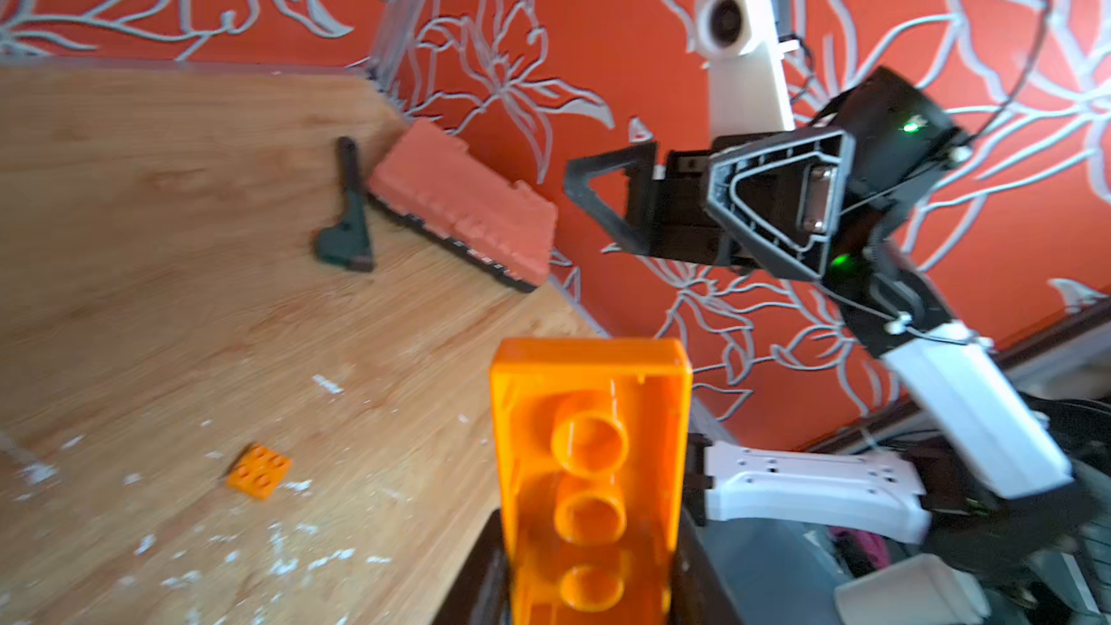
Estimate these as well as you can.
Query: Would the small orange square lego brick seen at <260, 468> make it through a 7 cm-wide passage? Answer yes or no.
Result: Yes
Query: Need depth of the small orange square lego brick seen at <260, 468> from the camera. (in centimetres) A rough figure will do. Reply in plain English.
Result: As far as I can tell, the small orange square lego brick seen at <260, 468> is 34 cm from the camera.
